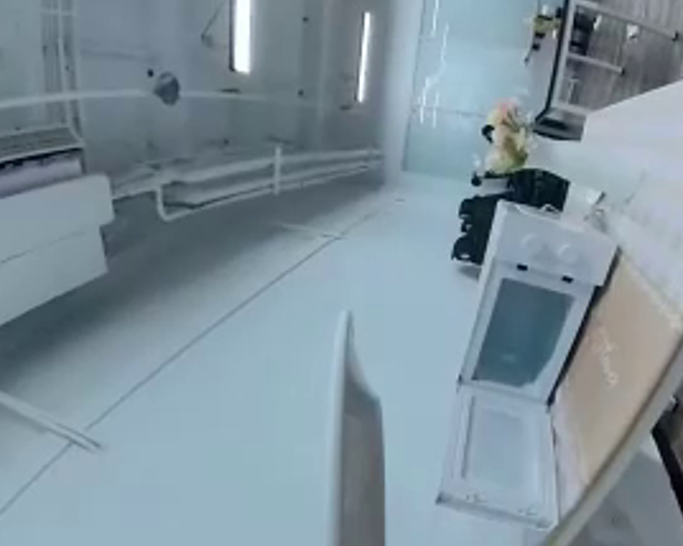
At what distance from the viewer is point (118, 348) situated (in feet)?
5.16

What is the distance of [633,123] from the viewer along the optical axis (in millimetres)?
761

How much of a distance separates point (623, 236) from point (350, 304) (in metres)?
1.50

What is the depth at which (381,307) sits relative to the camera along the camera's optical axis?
2.07 metres

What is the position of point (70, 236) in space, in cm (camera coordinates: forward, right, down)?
(170.4, -128.4, -24.5)

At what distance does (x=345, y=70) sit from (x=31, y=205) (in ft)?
15.64

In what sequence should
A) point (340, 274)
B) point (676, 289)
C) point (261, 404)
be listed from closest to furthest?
1. point (676, 289)
2. point (261, 404)
3. point (340, 274)

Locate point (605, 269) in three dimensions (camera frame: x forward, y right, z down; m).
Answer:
(0.698, 0.527, -0.036)

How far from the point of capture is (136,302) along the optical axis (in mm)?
2013

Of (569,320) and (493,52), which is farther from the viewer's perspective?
(493,52)

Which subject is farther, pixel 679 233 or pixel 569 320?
pixel 569 320

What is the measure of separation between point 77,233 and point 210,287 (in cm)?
76.5

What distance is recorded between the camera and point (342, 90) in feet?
17.98

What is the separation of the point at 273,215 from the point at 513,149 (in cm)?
332.3

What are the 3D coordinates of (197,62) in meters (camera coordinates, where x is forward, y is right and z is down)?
(3.389, -1.260, -1.929)

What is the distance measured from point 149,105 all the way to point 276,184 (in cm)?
120.4

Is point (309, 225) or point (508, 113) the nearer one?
point (508, 113)

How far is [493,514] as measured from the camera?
1.882 ft

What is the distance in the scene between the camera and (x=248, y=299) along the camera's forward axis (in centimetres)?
206.6

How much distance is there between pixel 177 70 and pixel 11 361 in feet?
8.84

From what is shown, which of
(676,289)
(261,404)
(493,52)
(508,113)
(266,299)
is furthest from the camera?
(493,52)

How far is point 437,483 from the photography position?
967 millimetres

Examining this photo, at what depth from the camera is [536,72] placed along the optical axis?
4.55m
